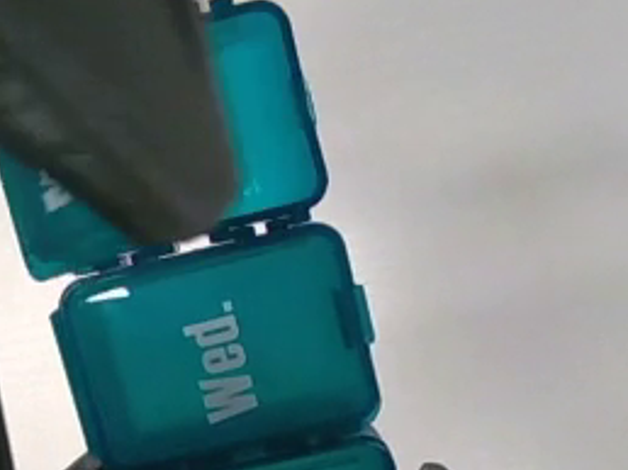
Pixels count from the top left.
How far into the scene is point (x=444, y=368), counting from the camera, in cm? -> 31.8 centimetres
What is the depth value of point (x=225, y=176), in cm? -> 8.9 centimetres
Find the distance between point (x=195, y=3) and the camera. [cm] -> 8.8 centimetres
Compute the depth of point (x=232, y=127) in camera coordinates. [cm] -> 11.9 centimetres
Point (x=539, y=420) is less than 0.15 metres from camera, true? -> no
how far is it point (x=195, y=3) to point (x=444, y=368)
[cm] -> 24.5 centimetres
